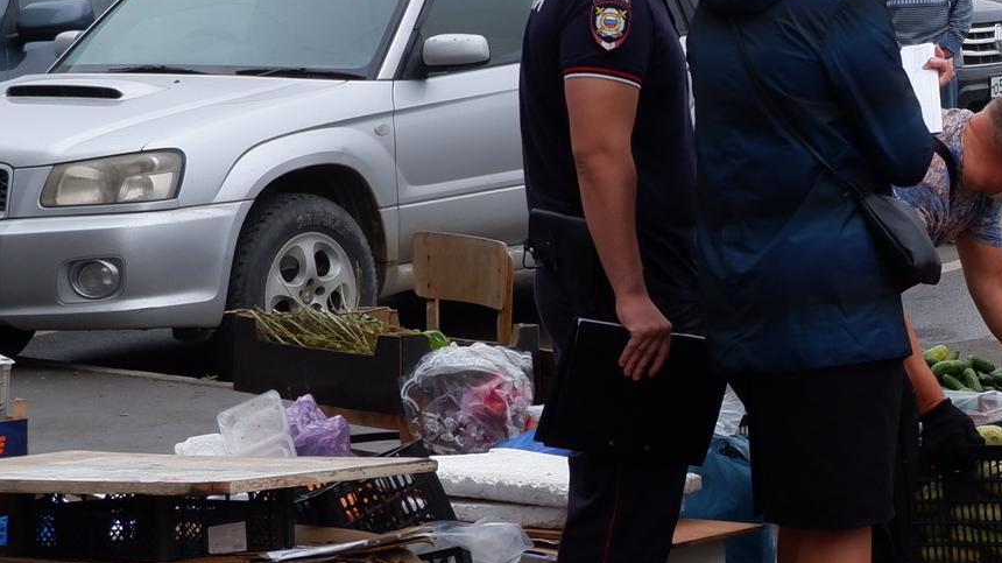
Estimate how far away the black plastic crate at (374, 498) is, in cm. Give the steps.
Edges: (296, 517), (447, 495)
True span ≈ 33.2 cm
Span in the image = √((447 - 296)² + (517 - 495)²) = 153 px
Focal length ≈ 2730 px
Distance from the camera = focal length · true span / span in the image = 2730 · 33.2 / 153 = 592.4 cm
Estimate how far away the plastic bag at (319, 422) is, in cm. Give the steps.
Edges: (288, 428), (351, 428)
True span ≈ 17.2 cm
Span in the image = 351 - 288 = 63 px
Distance from the camera = focal length · true span / span in the image = 2730 · 17.2 / 63 = 745.3 cm
